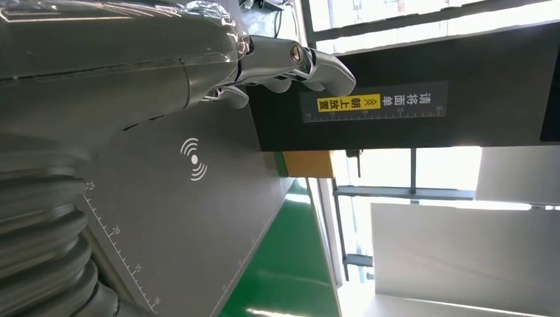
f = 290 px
the depth at pixel <471, 43>? Use m.
=> around 0.274 meters
Estimate the distance between the camera and pixel <514, 73>. Use m.
=> around 0.272 meters
Any idea how far pixel <471, 43> is from pixel <514, 73>? Use m.
=> around 0.051 meters
Is pixel <524, 90> at less than 0.14 meters from the camera? Return a boolean.
=> false
Which is closer to where the photo was taken from, pixel <120, 288> or pixel <532, 27>?
=> pixel <120, 288>
please estimate depth for pixel <501, 34>
Use m.
=> around 0.263 meters
what is distance of pixel <470, 45> to the camera
Use m.
=> around 0.275 meters
